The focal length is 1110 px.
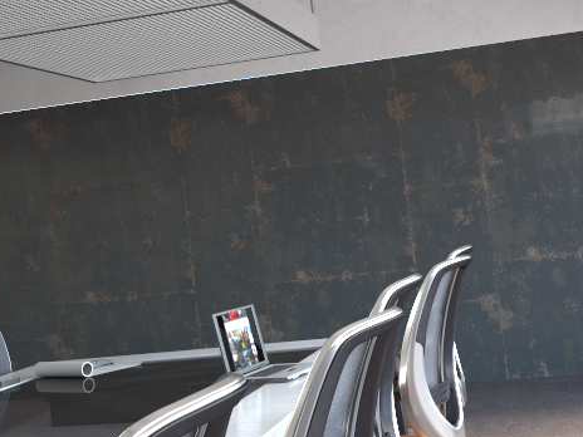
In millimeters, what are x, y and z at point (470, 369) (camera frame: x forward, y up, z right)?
(8528, -1145, 1359)

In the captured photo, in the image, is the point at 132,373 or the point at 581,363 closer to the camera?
the point at 132,373

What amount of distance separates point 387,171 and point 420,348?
4.76 m

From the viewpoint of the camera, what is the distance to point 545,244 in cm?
838

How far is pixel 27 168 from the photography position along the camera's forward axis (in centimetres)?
936

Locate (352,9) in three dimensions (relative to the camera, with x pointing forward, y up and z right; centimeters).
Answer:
(868, 164, 48)

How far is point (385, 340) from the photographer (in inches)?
92.6

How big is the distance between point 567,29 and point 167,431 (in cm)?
755

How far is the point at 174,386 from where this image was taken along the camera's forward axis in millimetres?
4558

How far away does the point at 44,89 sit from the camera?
9313mm

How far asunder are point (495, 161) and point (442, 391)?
4539 mm

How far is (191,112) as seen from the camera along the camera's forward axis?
901 cm

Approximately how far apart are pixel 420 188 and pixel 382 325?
6549 millimetres

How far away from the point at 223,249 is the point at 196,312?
21.8 inches

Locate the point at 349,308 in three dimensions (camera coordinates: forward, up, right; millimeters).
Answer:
(8741, -698, 456)

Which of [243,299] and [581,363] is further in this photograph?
[243,299]

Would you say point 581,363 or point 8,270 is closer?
point 581,363

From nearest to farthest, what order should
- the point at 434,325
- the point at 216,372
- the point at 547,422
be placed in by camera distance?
the point at 434,325 → the point at 216,372 → the point at 547,422

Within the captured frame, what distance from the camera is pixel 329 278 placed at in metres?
8.77

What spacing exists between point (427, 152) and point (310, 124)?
3.11 feet

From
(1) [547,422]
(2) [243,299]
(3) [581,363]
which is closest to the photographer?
(1) [547,422]

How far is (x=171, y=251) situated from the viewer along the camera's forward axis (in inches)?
357

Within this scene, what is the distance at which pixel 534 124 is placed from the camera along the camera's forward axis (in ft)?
27.5
